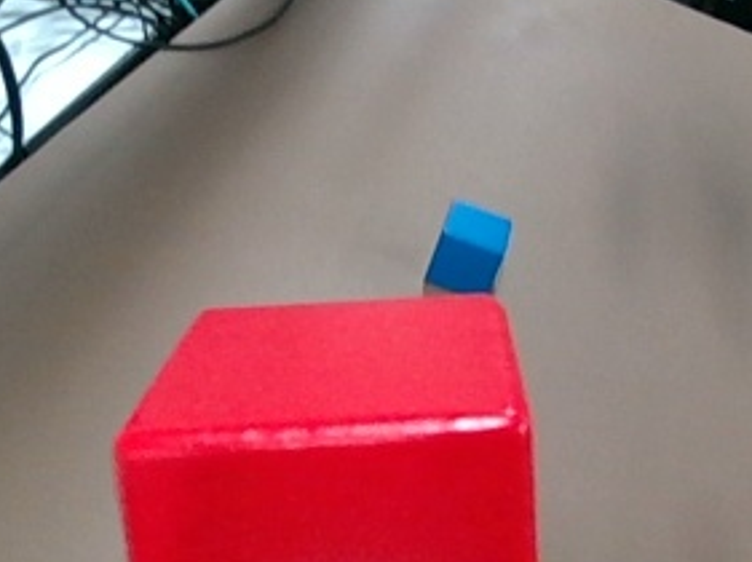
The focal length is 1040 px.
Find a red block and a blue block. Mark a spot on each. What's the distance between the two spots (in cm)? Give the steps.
Red block: pixel (325, 461), depth ≈ 12.1 cm
Blue block: pixel (469, 255), depth ≈ 78.7 cm
Difference across the image ≈ 4.9 cm
Depth difference = 78.7 − 12.1 = 66.6 cm
Straight-line distance = √(difference across the image² + depth difference²) = √(4.9² + 66.6²) = 66.8 cm
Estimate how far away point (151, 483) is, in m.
0.122
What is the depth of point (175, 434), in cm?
12.2
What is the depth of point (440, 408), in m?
0.124
